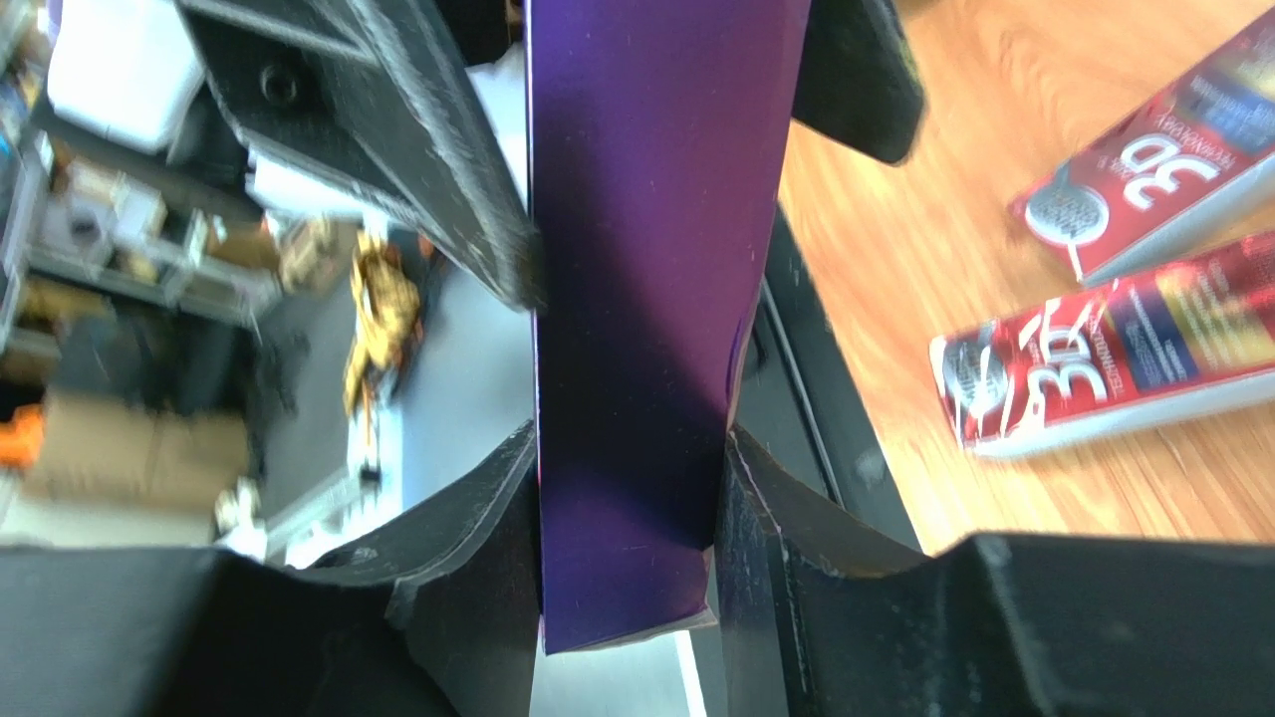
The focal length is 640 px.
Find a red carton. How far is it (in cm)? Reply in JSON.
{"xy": [1140, 355], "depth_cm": 26.5}
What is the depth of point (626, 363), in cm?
10.6
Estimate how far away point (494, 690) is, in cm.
8.3
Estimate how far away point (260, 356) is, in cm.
389.3
